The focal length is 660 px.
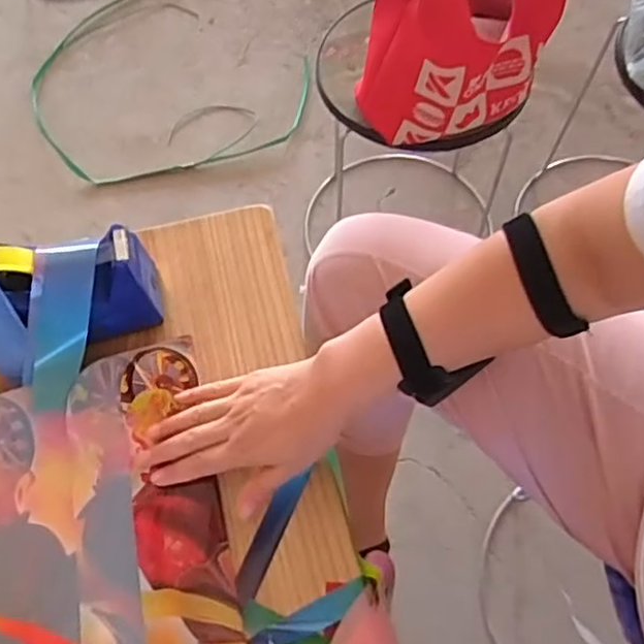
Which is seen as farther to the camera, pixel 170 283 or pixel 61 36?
pixel 61 36

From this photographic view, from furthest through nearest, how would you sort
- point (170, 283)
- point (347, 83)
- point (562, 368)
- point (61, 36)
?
point (61, 36) → point (347, 83) → point (170, 283) → point (562, 368)

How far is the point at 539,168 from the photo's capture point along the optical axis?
1.27 m

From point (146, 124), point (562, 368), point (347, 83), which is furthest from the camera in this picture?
point (146, 124)

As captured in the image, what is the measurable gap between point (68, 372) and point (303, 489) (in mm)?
226

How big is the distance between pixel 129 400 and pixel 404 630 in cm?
63.8

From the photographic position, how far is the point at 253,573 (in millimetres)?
530

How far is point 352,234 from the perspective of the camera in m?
0.59

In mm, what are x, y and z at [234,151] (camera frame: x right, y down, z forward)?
(-180, -354, 1317)

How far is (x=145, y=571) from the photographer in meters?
0.53

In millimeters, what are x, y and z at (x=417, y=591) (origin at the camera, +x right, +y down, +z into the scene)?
(139, 394, 1036)

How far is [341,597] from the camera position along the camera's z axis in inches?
20.42

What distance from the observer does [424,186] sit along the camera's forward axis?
1272 mm

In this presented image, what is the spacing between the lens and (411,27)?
646mm

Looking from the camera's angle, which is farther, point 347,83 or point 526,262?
point 347,83

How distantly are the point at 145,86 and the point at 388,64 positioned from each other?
90.1 cm

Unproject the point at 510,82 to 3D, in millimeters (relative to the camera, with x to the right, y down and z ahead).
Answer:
(211, -270, 722)

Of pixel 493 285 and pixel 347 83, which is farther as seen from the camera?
pixel 347 83

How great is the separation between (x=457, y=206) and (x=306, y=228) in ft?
0.97

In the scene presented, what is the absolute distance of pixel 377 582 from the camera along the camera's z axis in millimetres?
543

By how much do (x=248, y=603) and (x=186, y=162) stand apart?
0.98 meters

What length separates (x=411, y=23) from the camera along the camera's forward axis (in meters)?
0.64

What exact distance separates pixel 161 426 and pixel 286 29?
1195 mm
